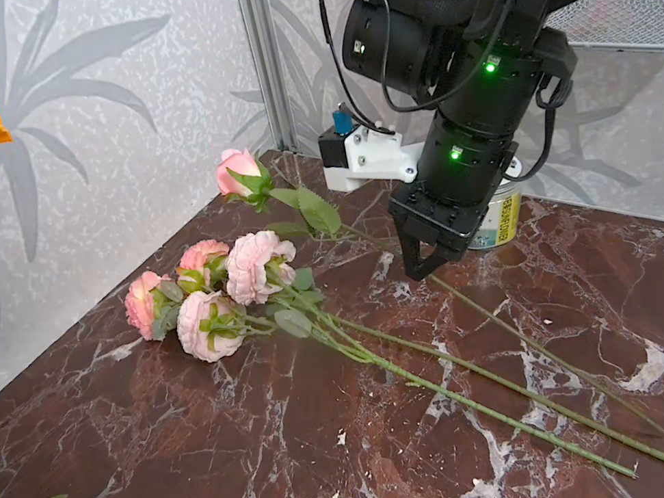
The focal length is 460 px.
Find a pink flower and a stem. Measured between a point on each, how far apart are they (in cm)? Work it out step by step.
Pink flower: pixel (261, 253), depth ≈ 47.2 cm
Stem: pixel (420, 347), depth ≈ 48.1 cm
Difference across the image ≈ 18.9 cm
Depth difference = 48.1 - 47.2 = 0.9 cm
Total distance = sqrt(difference across the image^2 + depth difference^2) = sqrt(18.9^2 + 0.9^2) = 18.9 cm
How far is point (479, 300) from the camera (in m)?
0.519
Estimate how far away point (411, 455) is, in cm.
40.9
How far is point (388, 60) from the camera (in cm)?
30.6
